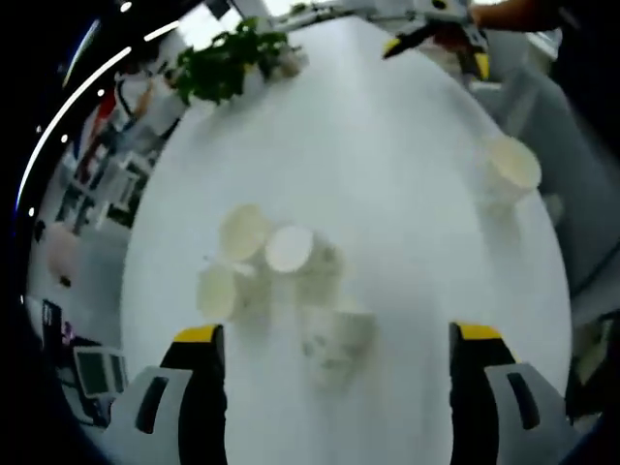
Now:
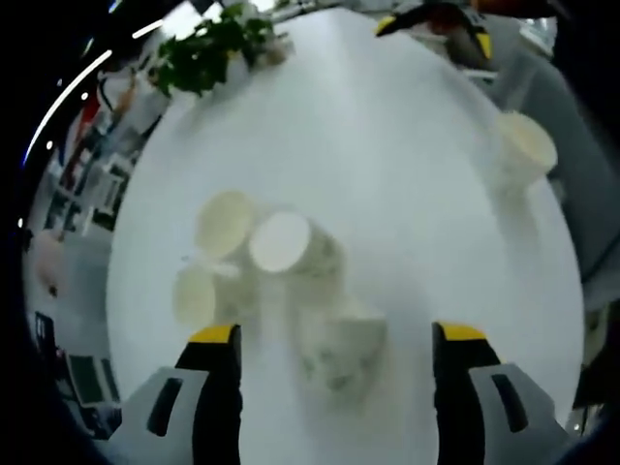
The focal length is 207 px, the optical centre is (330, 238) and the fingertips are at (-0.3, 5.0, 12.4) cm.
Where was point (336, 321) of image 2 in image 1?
[330, 315]
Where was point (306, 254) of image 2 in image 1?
[309, 260]
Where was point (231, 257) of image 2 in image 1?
[249, 259]
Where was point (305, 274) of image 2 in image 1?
[308, 275]
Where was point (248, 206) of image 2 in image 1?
[264, 218]
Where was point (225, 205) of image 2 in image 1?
[244, 217]
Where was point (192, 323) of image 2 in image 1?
[213, 314]
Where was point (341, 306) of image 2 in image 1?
[337, 303]
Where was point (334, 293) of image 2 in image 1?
[332, 291]
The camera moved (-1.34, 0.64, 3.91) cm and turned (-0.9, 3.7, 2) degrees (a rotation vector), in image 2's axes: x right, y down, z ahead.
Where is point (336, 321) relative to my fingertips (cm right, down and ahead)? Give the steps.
Same point in image 1: (330, 315)
Lens distortion: small
Without the rotation = (330, 315) rotated by (0.9, -3.7, -2) degrees = (319, 312)
Disparity in x = 319 - 336 = -17 px
Pixels from centre = 319 - 330 = -11 px
Depth = (focal length × move right - pixels from centre × move ahead) / disparity = (207 × (-1.34) - (-11) × 3.91) / (-17) = (-277.38 - (-43.01)) / (-17) = -234.37 / (-17) = 13.8 cm
Right of the camera ≈ 0.4 cm
Down from the camera ≈ 5.9 cm
Offset = (right, down, depth) - fingertips = (0.4, 5.9, 13.8) - (-0.3, 5.0, 12.4) = (0.7, 0.9, 1.4) cm
Between the fingers? maybe
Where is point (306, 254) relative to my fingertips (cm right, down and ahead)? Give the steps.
Same point in image 1: (309, 260)
Lens distortion: small
Without the rotation = (309, 260) rotated by (0.9, -3.7, -2) degrees = (296, 258)
Disparity in x = 296 - 306 = -10 px
Pixels from centre = 296 - 330 = -34 px
Depth = (focal length × move right - pixels from centre × move ahead) / disparity = (207 × (-1.34) - (-34) × 3.91) / (-10) = (-277.38 - (-132.94)) / (-10) = -144.44 / (-10) = 14.4 cm
Right of the camera = (x - centre x) × depth / focal length = (306 - 330) × 14.4 / 207 = -1.7 cm
Down from the camera = (y - centre y) × depth / focal length = (254 - 238) × 14.4 / 207 = 1.1 cm
Offset = (right, down, depth) - fingertips = (-1.7, 1.1, 14.4) - (-0.3, 5.0, 12.4) = (-1.4, -3.9, 2.0) cm
Between the fingers? no
